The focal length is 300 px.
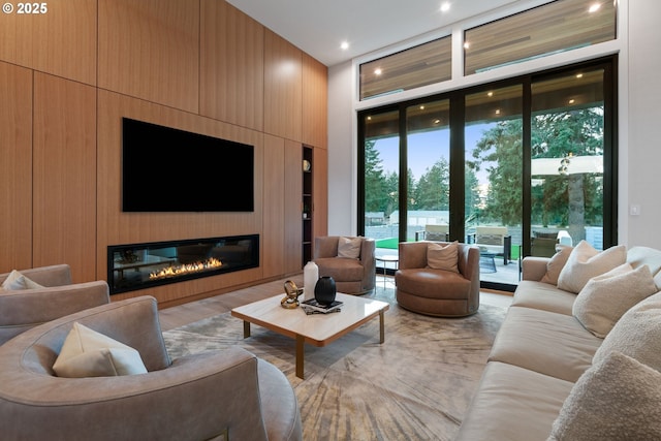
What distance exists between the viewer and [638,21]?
11.1 ft

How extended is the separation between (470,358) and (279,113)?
429 centimetres

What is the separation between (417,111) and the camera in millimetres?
5109

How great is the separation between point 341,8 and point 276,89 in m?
1.48

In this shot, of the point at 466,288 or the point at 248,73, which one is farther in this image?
the point at 248,73

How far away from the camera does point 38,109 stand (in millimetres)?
2652

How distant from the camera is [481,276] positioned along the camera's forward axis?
451 cm

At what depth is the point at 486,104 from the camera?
14.6 ft

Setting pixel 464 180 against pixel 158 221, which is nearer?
pixel 158 221

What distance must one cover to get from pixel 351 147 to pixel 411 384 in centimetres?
446

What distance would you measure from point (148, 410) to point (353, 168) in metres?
5.27

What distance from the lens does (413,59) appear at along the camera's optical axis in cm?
507

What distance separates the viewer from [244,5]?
4.16 m

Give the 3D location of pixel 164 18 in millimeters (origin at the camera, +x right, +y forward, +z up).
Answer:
(-1924, 3492, 2349)

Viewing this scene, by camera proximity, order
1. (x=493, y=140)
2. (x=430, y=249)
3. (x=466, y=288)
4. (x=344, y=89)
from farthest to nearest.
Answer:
(x=344, y=89)
(x=493, y=140)
(x=430, y=249)
(x=466, y=288)

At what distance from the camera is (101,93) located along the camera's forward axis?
119 inches

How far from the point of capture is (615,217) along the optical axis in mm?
3562

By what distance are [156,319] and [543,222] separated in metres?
4.51

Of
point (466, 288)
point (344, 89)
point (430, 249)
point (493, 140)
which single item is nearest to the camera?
point (466, 288)

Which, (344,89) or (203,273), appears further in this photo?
(344,89)

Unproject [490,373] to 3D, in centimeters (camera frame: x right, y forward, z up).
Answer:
(70, 132, -67)

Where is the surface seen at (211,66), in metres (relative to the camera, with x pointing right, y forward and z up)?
(-1.57, 3.95, 2.02)

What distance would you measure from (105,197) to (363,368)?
2.96 meters
